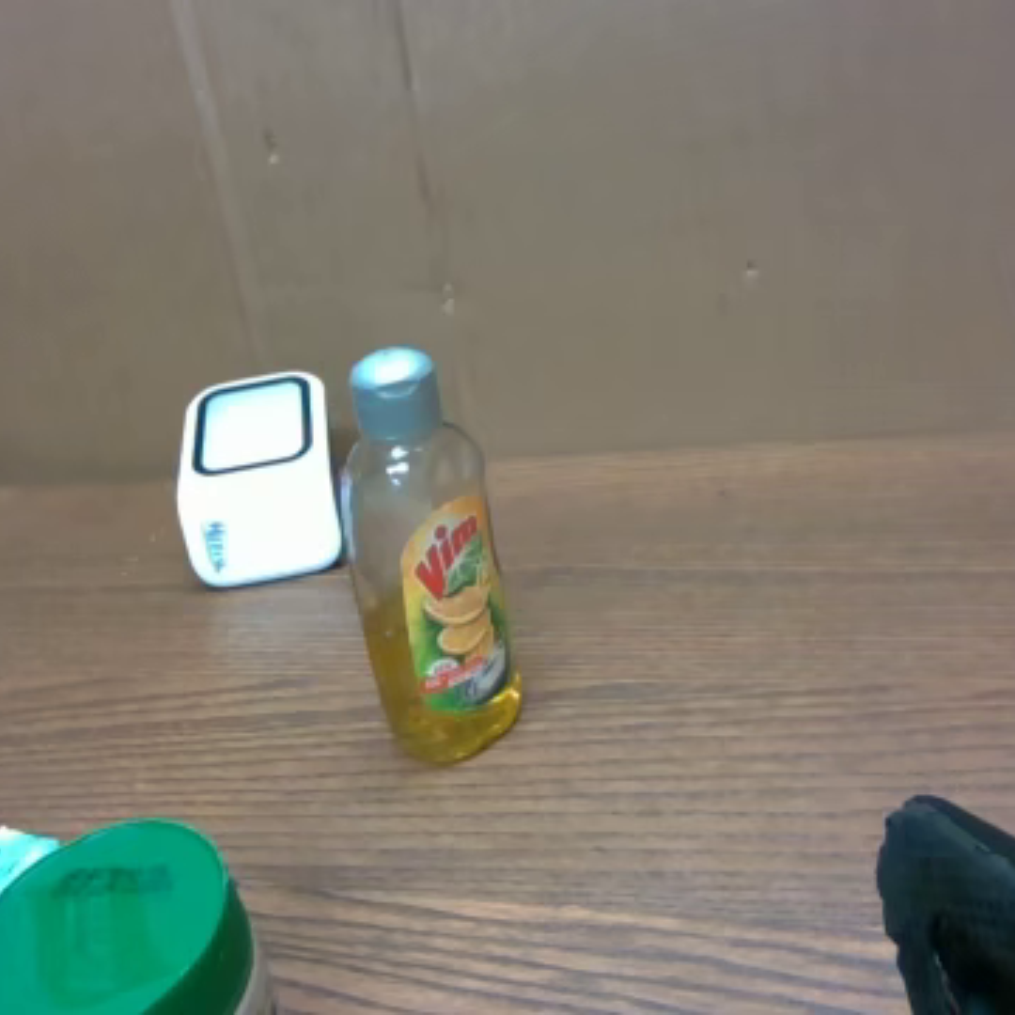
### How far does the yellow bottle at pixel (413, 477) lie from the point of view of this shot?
33.0 centimetres

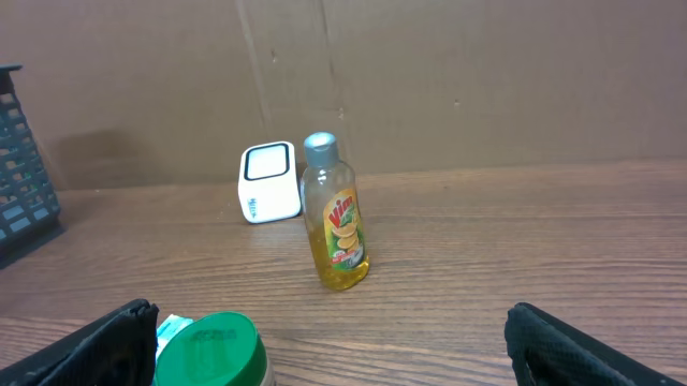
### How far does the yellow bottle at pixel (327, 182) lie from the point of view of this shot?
33.0 centimetres

